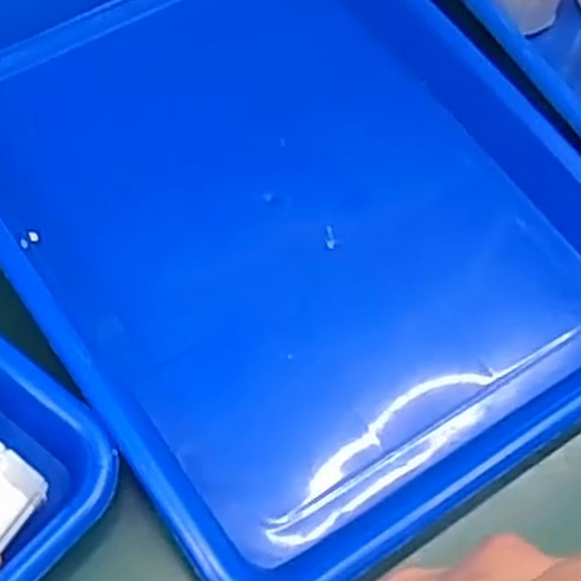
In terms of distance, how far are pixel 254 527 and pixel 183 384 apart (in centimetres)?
6.9

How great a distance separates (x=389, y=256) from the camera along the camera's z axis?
1.396 feet

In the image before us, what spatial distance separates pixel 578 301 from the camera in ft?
1.355

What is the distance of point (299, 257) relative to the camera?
0.423 meters

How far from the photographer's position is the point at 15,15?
459mm

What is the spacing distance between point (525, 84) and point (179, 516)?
26.6cm

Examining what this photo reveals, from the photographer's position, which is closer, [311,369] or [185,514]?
[185,514]

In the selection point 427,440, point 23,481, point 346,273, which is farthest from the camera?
point 346,273

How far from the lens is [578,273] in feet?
1.375

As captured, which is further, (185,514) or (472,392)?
(472,392)

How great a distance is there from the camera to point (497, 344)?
40.3cm

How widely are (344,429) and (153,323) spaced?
0.097m

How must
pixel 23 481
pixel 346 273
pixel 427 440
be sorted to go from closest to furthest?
pixel 23 481 < pixel 427 440 < pixel 346 273

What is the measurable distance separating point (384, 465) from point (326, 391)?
0.042 meters

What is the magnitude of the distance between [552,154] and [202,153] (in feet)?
0.544

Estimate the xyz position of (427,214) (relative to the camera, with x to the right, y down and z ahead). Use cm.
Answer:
(6.4, -3.5, 43.3)

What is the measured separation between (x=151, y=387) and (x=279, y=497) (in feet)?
0.233

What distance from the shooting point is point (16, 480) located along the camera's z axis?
324mm

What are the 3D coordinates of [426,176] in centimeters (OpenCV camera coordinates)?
(6.4, -5.3, 44.1)

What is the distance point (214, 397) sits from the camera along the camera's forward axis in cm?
38.5

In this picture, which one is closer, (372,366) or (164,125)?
(372,366)

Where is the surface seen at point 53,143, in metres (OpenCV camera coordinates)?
(-0.114, -0.070, 0.441)

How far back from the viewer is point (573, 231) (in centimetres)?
42.5
